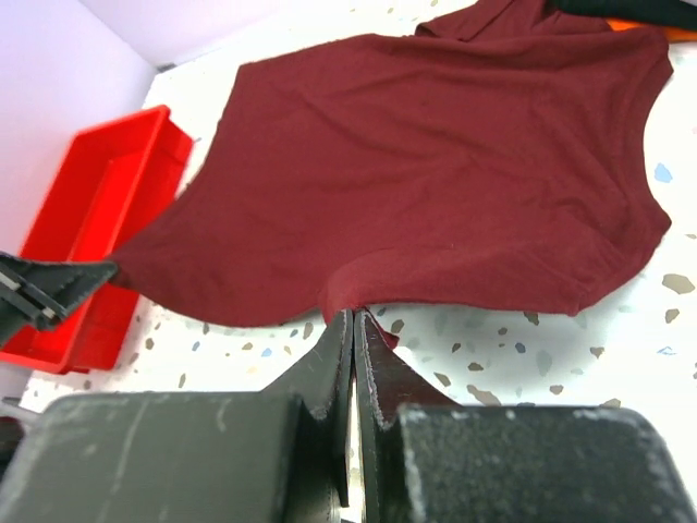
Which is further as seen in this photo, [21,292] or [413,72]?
[413,72]

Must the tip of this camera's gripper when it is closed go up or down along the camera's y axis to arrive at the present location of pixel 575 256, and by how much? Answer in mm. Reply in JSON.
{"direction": "up", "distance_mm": 27}

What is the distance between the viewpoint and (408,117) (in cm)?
51.6

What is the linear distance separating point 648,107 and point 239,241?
478 millimetres

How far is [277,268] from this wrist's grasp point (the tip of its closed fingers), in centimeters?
38.9

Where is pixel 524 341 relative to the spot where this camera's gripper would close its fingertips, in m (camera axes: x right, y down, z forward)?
(0.144, 0.044, 0.214)

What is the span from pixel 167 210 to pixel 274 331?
310 millimetres

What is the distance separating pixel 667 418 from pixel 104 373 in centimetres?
68.1

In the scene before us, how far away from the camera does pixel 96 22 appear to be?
860mm

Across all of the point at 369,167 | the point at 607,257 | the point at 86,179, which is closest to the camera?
the point at 607,257

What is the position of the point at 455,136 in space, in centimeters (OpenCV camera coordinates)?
(10.9, -14.6, 47.4)

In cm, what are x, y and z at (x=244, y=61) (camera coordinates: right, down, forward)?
(-20.3, -37.2, 76.5)

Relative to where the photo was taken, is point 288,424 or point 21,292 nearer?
point 288,424

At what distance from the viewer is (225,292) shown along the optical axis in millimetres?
544

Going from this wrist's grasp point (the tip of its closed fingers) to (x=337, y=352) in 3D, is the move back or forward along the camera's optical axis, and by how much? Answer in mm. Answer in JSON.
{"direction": "back", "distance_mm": 49}

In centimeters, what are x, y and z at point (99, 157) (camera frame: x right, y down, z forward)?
(-52.0, -22.4, 85.5)

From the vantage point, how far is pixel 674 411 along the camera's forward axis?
297mm

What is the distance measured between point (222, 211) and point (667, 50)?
1.795 feet

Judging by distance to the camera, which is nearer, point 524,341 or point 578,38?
point 524,341

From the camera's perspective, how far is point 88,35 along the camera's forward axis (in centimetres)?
84.9

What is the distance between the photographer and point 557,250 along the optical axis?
0.349 metres

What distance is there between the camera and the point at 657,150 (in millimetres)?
366

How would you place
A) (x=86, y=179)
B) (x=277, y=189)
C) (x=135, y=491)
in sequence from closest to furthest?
(x=135, y=491) → (x=277, y=189) → (x=86, y=179)

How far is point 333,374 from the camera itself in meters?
0.088

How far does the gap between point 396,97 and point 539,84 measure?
173 millimetres

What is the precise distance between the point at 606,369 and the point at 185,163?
678 millimetres

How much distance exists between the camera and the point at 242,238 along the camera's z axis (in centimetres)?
57.9
